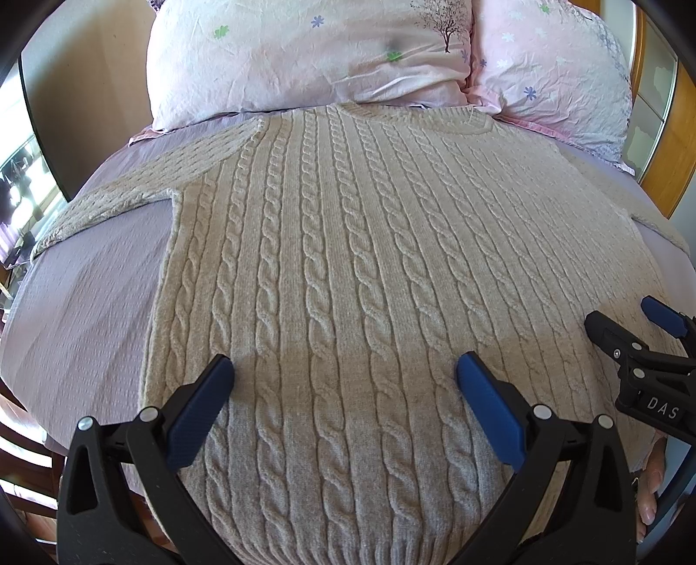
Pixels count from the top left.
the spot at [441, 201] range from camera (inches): 7.0
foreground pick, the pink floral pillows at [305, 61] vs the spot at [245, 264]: spot at [245, 264]
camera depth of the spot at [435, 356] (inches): 4.5
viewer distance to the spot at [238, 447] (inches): 3.6
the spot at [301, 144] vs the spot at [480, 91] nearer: spot at [301, 144]
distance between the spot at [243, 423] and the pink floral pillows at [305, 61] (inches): 14.9
